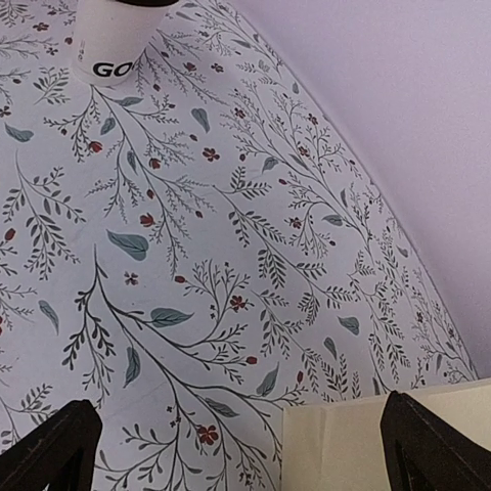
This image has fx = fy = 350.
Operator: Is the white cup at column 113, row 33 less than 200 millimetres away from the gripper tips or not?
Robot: nope
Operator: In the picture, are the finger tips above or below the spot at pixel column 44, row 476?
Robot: above
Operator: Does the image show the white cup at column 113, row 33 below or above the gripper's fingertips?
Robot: above
